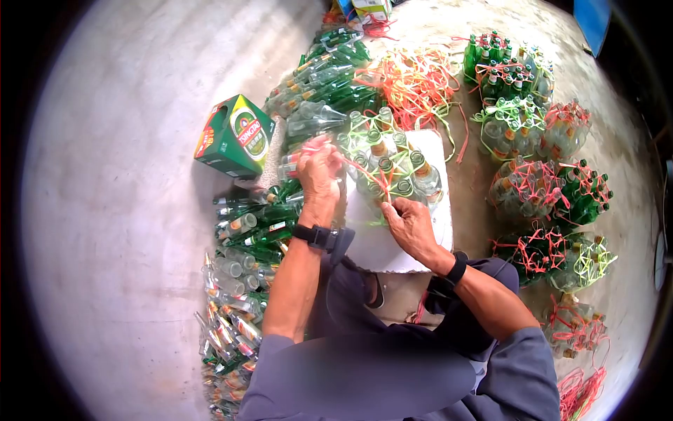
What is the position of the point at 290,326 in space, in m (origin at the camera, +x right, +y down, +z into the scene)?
(-0.095, 0.183, 0.298)

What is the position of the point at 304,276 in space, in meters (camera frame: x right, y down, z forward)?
(-0.075, 0.105, 0.332)

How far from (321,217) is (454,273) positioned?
0.755ft

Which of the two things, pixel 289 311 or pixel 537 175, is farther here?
pixel 537 175

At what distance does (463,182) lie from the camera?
2.601 ft

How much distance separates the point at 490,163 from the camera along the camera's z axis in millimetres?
724

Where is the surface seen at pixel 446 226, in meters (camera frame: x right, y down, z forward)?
(0.278, 0.045, 0.584)

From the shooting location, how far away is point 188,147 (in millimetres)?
740

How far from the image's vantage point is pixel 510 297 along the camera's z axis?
0.24 m

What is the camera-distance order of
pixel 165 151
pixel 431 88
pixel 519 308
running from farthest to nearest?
pixel 431 88
pixel 165 151
pixel 519 308

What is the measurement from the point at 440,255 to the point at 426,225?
2.09 inches

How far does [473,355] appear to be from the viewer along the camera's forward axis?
1.004 ft

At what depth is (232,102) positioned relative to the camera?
2.396 ft

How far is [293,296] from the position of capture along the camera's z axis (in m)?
0.32

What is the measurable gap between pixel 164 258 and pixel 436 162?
45.13 inches

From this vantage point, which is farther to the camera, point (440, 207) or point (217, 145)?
point (217, 145)

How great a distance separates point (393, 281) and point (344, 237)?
1.724ft

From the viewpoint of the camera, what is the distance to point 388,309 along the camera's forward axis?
801 mm

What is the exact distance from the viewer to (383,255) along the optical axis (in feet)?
2.07

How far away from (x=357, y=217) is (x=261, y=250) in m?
0.52

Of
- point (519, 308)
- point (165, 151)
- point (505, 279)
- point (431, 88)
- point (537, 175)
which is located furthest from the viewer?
point (431, 88)

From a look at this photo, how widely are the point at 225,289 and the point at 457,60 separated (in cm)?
164.4

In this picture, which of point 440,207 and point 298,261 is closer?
point 298,261
